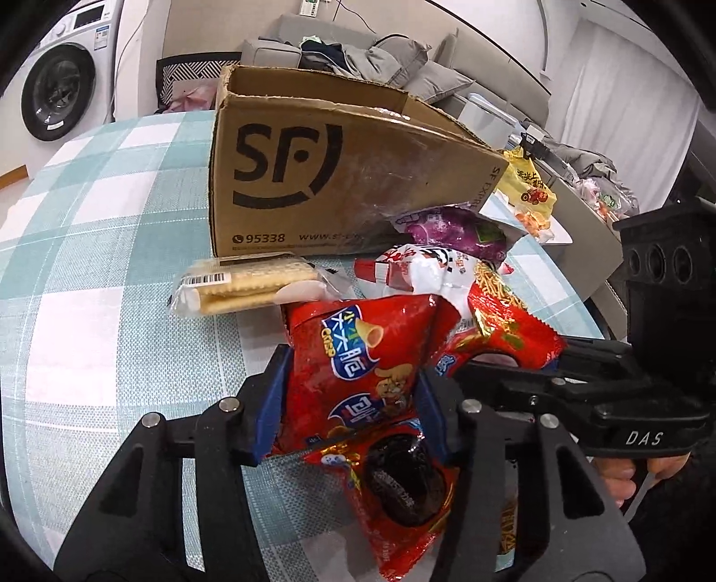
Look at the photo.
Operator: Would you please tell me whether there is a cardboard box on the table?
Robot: Yes, there is.
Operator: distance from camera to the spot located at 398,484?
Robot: Looks like 8.5 cm.
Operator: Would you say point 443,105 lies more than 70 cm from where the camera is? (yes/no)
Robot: yes
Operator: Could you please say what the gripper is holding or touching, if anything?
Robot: A shiny red snack packet.
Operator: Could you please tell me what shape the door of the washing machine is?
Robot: The washing machine's door is round.
